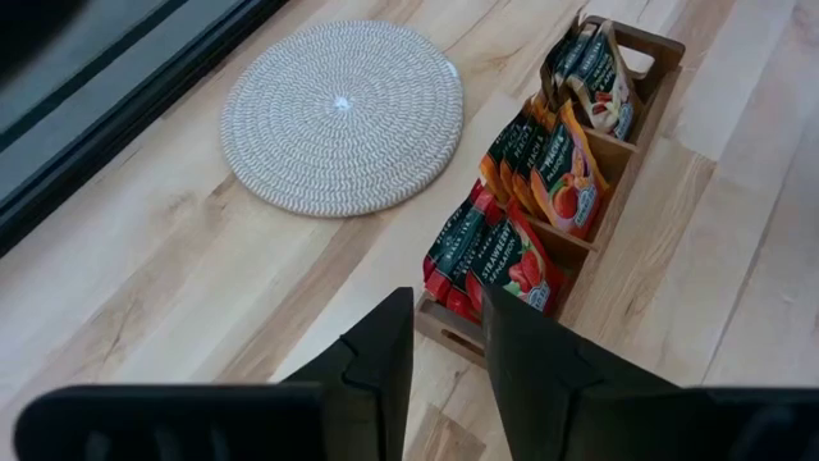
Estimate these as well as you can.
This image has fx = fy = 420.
Looking at the image, how far left or right of the fingertips is the wooden tray at (618,154)? [metres] Round it. Just the number. Count right as positive. Answer: 0.12
What is the remaining forward travel for the fingers to reach the wooden tray at (618,154)? [metres] Round it. Just the number. Answer: 0.17
